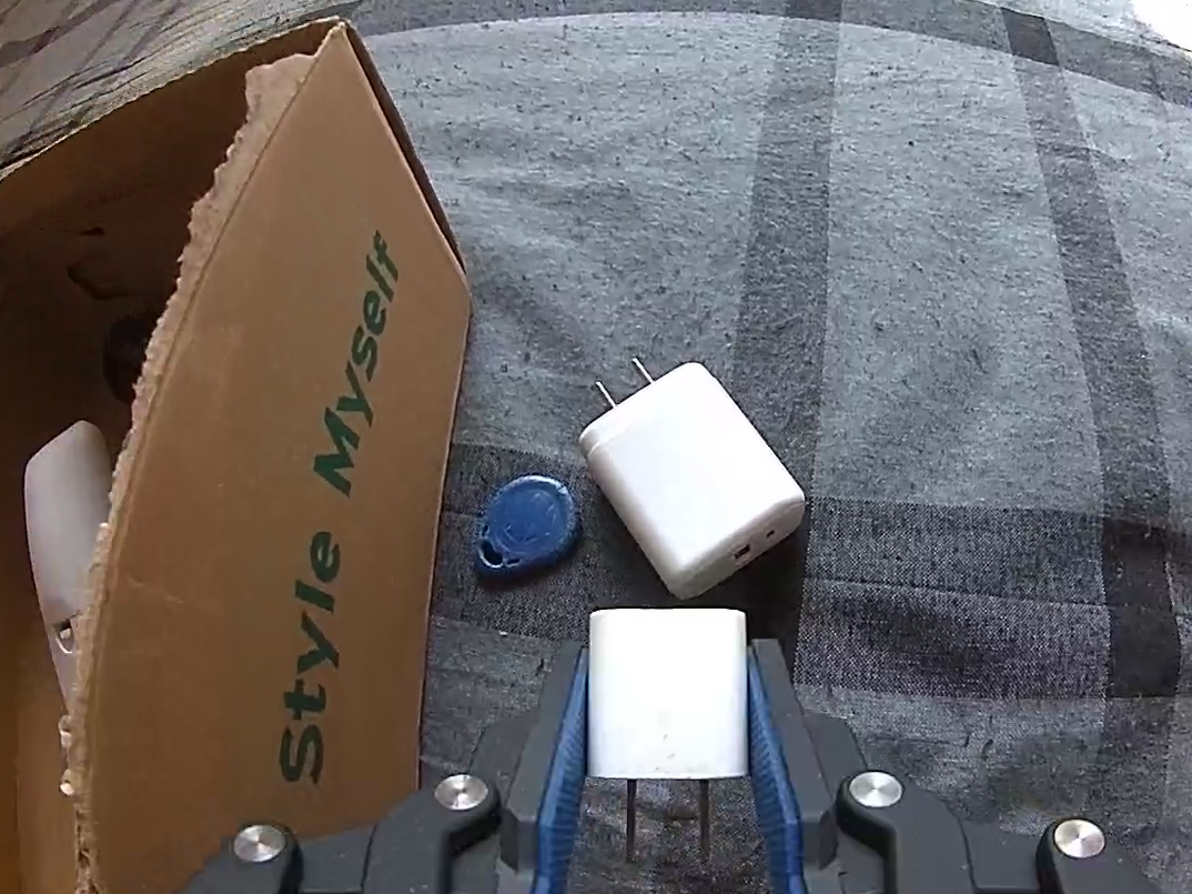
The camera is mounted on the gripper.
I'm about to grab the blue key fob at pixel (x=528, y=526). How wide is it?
about 3.0 centimeters
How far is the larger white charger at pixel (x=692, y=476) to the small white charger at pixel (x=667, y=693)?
about 7.7 centimeters
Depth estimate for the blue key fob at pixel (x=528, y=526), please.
about 18.6 centimeters
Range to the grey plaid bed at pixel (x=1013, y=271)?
about 20.7 centimeters
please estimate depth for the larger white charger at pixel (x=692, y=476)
about 17.1 centimeters
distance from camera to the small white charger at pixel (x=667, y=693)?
about 10.2 centimeters
